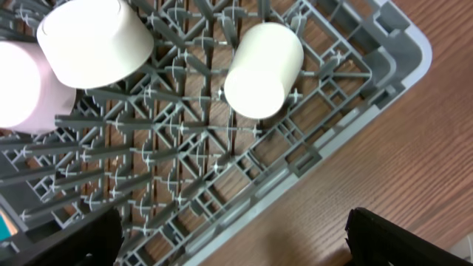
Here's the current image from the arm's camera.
The grey rack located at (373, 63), left of the hand or right of it?

Right.

Estimate the camera's range to the grey rack.

About 27.7 centimeters.

